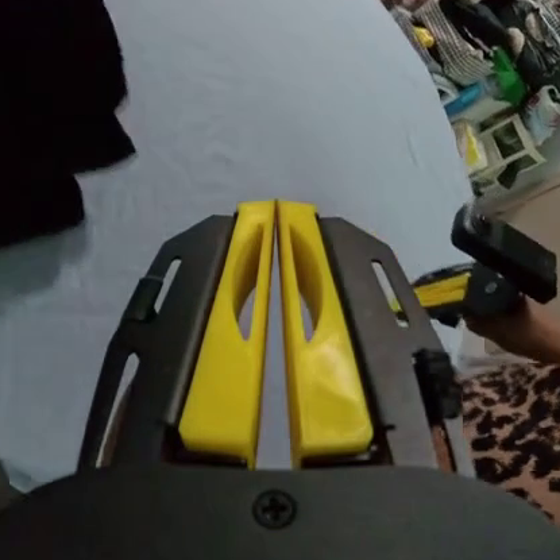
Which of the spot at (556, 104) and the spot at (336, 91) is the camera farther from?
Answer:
The spot at (556, 104).
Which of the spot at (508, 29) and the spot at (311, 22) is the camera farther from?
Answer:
The spot at (508, 29).
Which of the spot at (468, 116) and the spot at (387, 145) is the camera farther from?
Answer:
The spot at (468, 116).
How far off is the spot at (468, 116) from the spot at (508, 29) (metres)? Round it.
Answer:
It comes to 0.6 m.
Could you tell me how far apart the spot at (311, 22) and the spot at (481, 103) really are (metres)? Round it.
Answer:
The distance is about 1.8 m.
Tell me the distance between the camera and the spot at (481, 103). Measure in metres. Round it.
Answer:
Somewhere near 2.0 m.
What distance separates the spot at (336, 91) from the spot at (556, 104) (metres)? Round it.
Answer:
2.2 m
